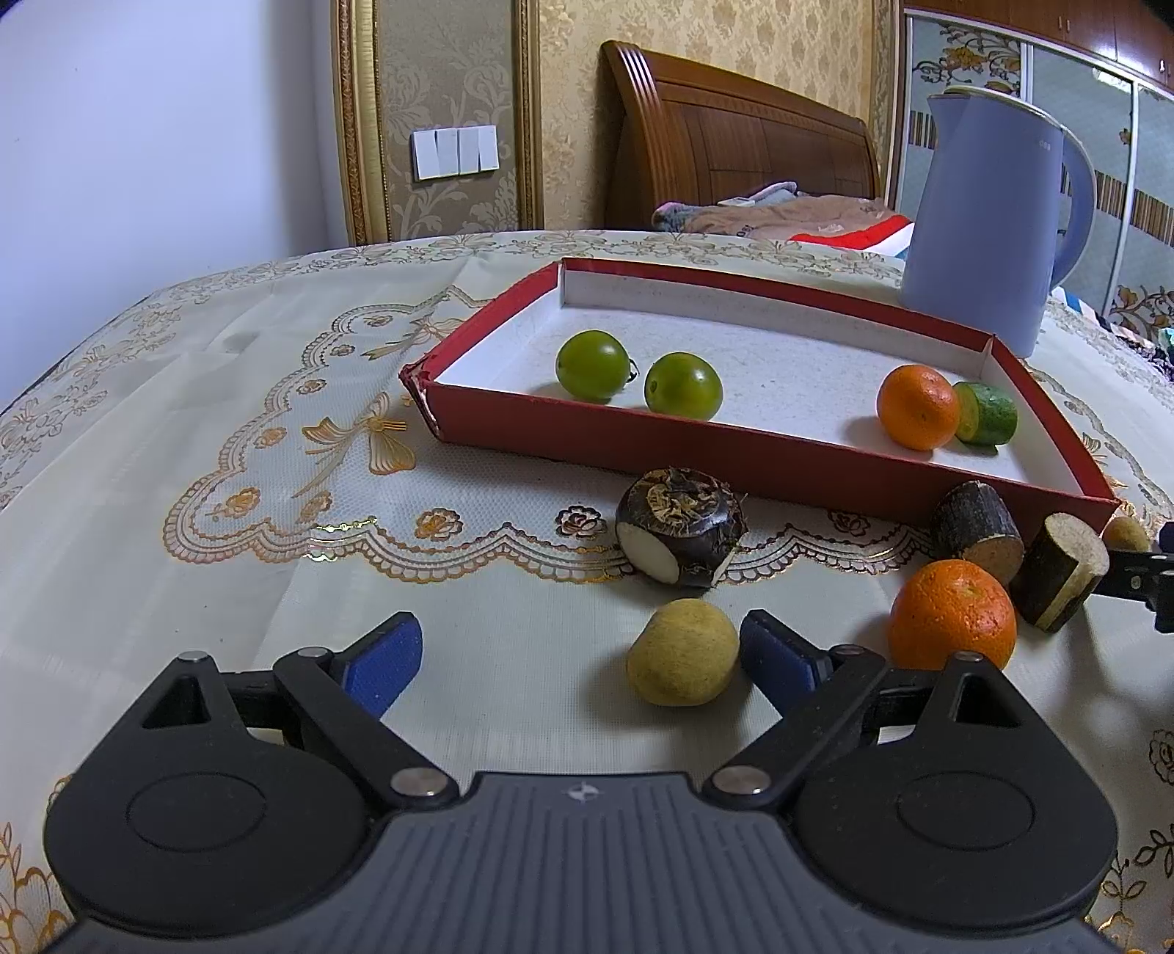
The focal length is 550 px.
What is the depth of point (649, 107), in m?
1.003
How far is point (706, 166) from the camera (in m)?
1.193
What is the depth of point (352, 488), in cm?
20.7
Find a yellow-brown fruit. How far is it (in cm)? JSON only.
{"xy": [683, 652], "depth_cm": 12.9}
